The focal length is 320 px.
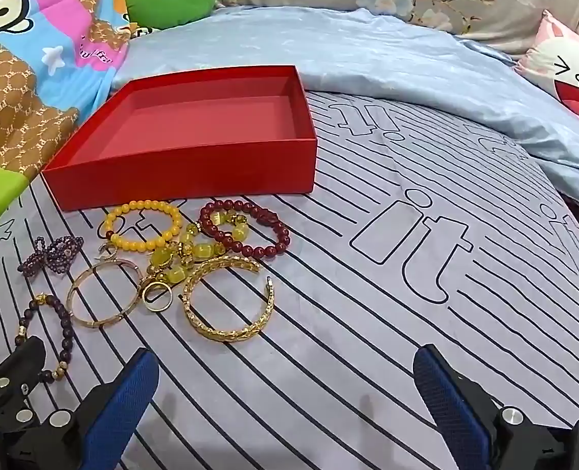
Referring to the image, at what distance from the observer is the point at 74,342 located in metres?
0.165

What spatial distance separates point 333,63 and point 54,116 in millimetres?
454

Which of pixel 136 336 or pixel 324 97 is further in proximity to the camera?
pixel 324 97

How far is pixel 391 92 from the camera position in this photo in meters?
0.429

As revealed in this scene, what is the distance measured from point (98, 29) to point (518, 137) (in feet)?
2.979

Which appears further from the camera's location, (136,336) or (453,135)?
(453,135)

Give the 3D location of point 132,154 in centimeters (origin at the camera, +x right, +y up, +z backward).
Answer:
(-12.5, 6.7, -22.7)

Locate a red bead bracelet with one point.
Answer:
(247, 229)

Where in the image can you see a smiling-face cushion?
[575,84]

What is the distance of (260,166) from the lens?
24.4cm

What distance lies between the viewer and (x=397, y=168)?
0.303m

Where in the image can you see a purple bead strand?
[54,252]

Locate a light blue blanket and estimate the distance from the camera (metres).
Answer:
(388, 63), 0.503 metres

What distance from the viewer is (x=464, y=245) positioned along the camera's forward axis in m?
0.231

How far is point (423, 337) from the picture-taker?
17.6 cm

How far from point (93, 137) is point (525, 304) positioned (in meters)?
0.453

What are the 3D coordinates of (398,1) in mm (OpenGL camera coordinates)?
(405, 885, -898)

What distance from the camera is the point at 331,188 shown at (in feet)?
0.902

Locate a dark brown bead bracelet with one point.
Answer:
(67, 329)

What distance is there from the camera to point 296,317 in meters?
0.186

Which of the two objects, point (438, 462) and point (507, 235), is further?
point (507, 235)

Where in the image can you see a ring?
[157, 299]

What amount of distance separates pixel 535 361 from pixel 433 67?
597mm
